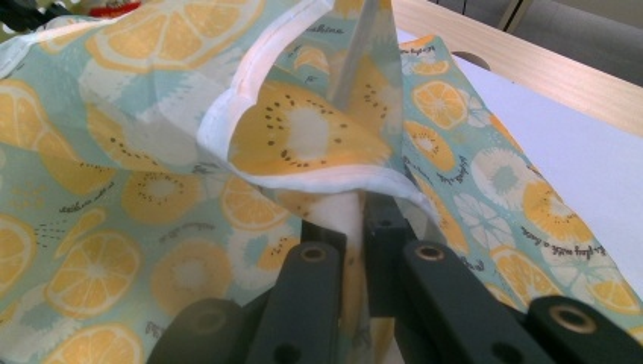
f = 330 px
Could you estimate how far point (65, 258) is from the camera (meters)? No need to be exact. 0.17 m.
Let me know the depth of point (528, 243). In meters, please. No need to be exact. 0.20 m.
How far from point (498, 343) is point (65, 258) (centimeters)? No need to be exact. 20 cm.
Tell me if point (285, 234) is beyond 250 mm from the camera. No.
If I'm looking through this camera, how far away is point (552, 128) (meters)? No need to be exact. 0.26 m.
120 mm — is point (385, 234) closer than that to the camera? Yes.
